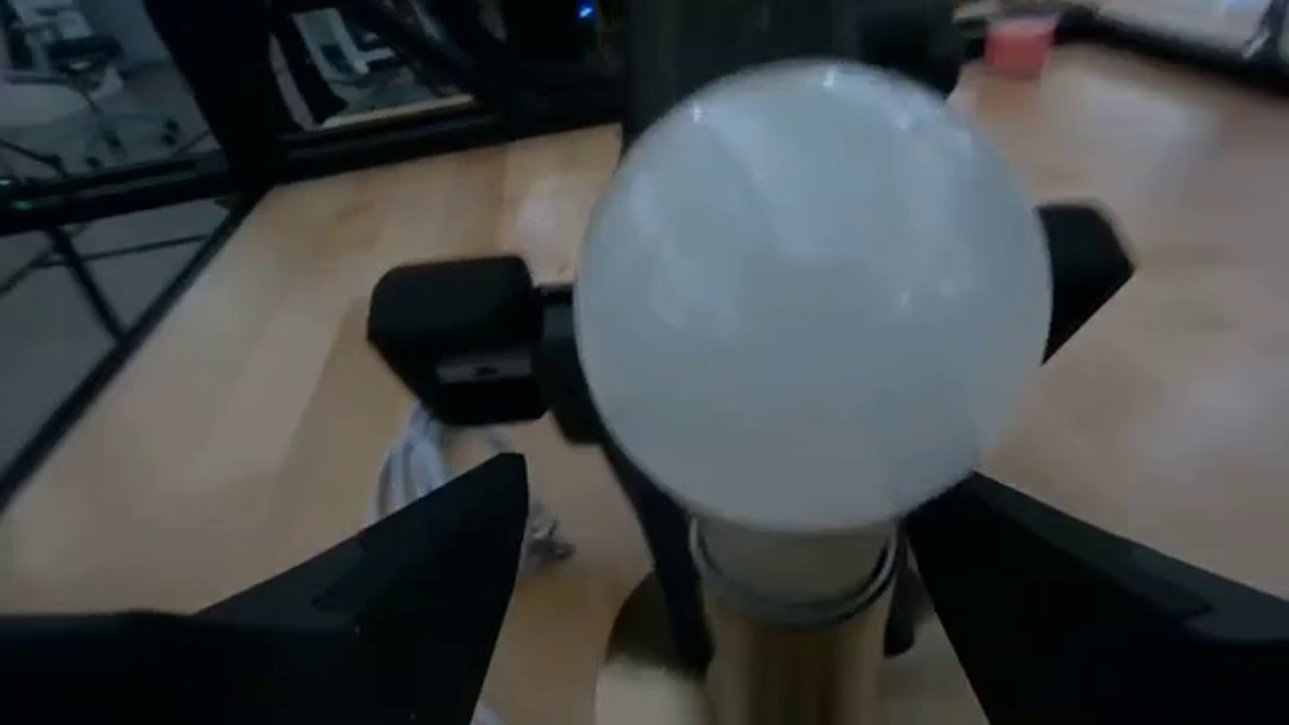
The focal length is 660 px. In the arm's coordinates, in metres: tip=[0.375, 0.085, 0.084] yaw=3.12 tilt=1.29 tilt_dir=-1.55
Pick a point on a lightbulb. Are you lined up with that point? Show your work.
Lightbulb: pixel (810, 303)
Going straight down, the gripper lands: below the picture
Offset right in the picture ≈ 0.012 m
Offset up in the picture ≈ -0.018 m (measured in the arm's xy plane; from this camera angle, the point appears above the landing spot)
Picture right, in the arm's axes = (cos(yaw), sin(yaw)) = (cos(3.12), sin(3.12)) = (-1.000, 0.022)
Picture up, in the arm's axes = (-sin(yaw), cos(yaw)) = (-0.022, -1.000)
Move = offset right × picture right + offset up × picture up = 0.012 × (-1.000, 0.022) + (-0.018) × (-0.022, -1.000) = (-0.012, 0.018) m
Target = tip + move = (0.375, 0.085) + (-0.012, 0.018) = (0.363, 0.103) m
Distance to move = √((-0.012)² + 0.018²) = 0.022 m
Lined up (within 0.02 m)? 0.022 ≥ 0.02, so no
